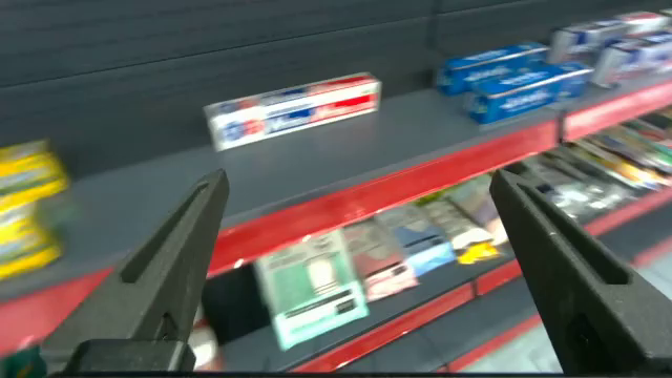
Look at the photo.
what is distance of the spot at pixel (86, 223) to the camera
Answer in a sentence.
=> The camera is 12.8 inches from the spot at pixel (86, 223).
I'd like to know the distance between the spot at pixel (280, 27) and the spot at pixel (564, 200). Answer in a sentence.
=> My estimate is 28.3 inches.
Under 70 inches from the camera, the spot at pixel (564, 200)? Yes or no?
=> Yes
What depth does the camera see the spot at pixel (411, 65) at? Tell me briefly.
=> Roughly 23.5 inches.
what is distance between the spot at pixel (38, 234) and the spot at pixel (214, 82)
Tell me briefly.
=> Close to 13.2 inches.
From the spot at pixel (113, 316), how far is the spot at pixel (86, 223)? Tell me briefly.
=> Around 12.6 inches.
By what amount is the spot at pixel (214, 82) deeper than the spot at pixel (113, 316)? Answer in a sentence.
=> I'd say 18.3 inches.
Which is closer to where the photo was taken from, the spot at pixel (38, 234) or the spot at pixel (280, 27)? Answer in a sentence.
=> It's the spot at pixel (38, 234).
